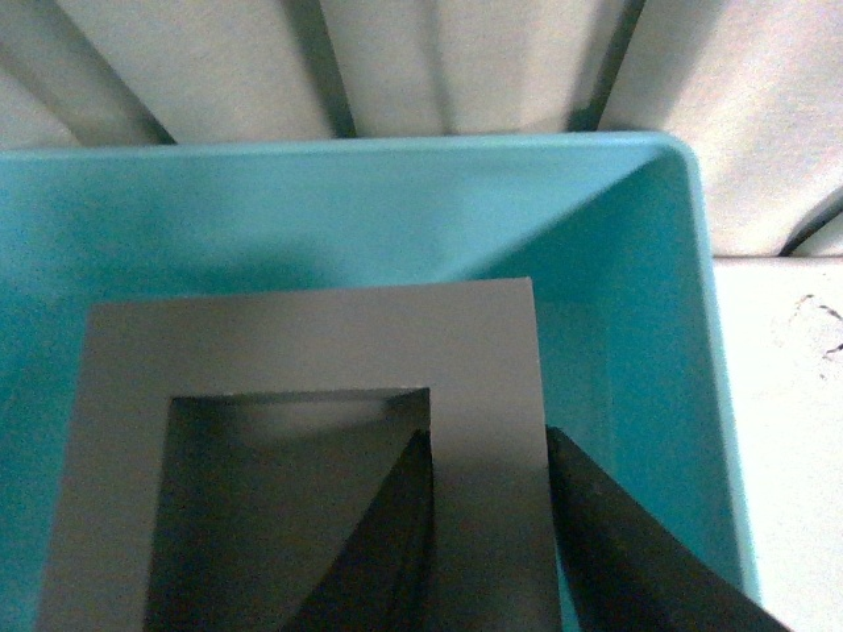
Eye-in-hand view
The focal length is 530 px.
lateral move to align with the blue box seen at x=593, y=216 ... right by 53 millimeters
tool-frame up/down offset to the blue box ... up by 9 millimeters
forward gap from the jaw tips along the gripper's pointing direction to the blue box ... 104 millimeters
